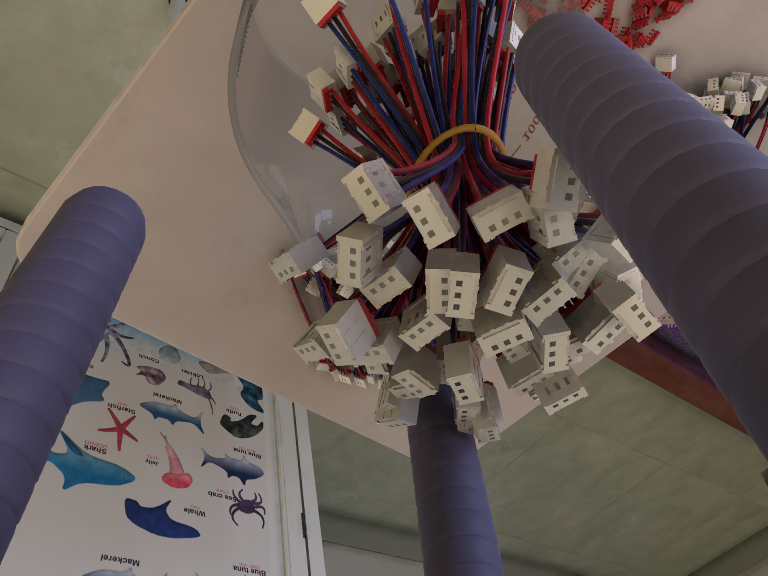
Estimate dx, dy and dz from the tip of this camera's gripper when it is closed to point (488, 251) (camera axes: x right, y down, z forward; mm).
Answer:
(26, 4, -11)

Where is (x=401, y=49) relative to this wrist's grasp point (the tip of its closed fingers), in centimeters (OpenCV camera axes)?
(0.9, -5.5, 3.1)

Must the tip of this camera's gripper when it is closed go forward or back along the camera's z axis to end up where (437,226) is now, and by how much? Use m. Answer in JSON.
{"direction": "back", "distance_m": 0.033}

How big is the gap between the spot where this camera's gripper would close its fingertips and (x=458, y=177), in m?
0.03

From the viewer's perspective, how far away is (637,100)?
0.07 meters

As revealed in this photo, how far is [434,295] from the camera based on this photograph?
11.7cm

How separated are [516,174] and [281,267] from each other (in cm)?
5.4

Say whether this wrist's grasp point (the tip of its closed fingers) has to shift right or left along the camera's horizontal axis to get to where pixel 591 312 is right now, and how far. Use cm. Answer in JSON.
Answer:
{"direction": "right", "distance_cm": 4.8}

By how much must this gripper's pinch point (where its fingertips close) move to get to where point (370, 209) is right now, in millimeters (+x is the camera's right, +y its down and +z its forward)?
(2, -3, -27)

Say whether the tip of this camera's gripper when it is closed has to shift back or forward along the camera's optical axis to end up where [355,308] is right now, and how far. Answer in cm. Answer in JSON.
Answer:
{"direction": "back", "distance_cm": 1.9}

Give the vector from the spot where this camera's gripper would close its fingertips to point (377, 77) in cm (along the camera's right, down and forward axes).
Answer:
(0.2, -5.0, 3.9)

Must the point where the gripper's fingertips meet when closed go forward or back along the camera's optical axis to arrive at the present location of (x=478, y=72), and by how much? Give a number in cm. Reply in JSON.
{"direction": "forward", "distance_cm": 3.9}

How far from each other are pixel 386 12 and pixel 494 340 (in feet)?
0.40

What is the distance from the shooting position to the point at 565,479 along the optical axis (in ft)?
6.04

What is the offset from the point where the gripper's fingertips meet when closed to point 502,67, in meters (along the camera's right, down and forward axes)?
(0.041, -0.057, 0.050)

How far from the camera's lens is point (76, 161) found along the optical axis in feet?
1.12

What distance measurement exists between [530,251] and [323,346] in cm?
6.2

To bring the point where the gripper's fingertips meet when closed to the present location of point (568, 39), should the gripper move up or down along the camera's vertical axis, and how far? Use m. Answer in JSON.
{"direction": "up", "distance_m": 0.027}

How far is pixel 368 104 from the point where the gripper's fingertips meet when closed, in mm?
63

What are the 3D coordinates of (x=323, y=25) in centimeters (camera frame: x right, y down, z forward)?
(-1.8, -7.8, 18.3)
